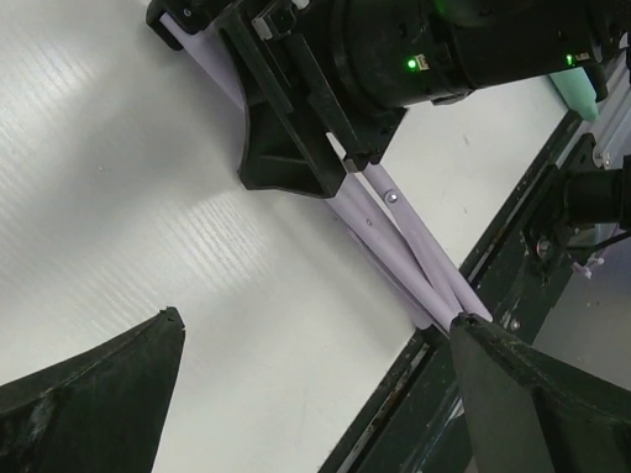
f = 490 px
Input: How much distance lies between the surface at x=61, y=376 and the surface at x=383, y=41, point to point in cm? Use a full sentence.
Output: Measured in 3D, the distance from the surface at x=61, y=376 to the surface at x=383, y=41 is 17.6cm.
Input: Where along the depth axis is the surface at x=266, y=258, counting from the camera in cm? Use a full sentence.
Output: The depth at the surface at x=266, y=258 is 33.6cm.
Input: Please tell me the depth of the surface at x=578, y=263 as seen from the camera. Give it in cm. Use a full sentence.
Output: Seen from the camera, the surface at x=578, y=263 lies at a depth of 60.1cm.
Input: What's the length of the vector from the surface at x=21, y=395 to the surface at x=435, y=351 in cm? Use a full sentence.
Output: The real-world distance between the surface at x=21, y=395 and the surface at x=435, y=351 is approximately 40.4cm.
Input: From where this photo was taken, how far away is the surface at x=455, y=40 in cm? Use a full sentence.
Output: The distance between the lens and the surface at x=455, y=40 is 19.1cm.
